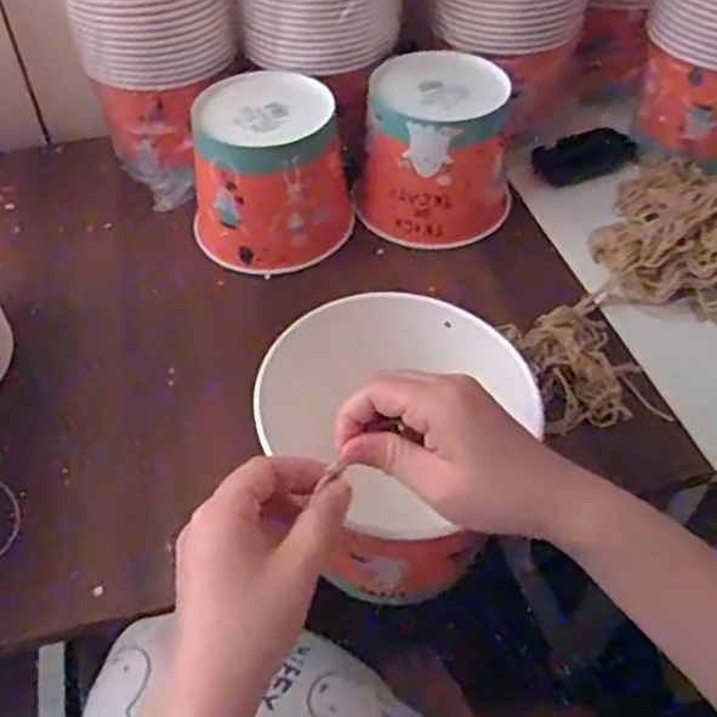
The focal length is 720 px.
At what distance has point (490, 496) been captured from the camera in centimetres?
35.0

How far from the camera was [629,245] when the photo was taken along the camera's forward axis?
2.228 feet

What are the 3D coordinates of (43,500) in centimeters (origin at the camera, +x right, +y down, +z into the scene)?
(-24.0, 10.4, 55.2)

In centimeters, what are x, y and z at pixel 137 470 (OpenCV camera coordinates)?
(-17.2, 8.3, 56.6)

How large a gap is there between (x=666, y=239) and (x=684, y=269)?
31mm

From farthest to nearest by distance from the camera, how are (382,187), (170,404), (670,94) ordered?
(670,94), (382,187), (170,404)

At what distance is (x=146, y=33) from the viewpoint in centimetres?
62.1

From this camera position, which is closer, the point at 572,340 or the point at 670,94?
the point at 572,340

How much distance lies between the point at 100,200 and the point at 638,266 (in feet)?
1.853

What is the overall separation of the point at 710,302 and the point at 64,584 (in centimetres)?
57.7

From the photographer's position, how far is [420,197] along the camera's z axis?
2.294ft

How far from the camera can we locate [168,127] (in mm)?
712

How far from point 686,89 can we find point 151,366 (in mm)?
622

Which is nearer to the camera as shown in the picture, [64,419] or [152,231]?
[64,419]

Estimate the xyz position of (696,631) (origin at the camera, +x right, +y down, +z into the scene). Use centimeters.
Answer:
(15.6, 12.3, 37.3)

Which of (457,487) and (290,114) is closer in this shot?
(457,487)

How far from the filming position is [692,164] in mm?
808

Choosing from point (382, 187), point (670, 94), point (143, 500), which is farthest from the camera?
point (670, 94)

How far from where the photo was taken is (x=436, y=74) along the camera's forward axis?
0.697 m

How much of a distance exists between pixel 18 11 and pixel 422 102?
0.490m

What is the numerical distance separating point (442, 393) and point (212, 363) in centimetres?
33.3

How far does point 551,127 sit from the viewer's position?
0.798m

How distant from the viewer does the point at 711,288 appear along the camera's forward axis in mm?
665
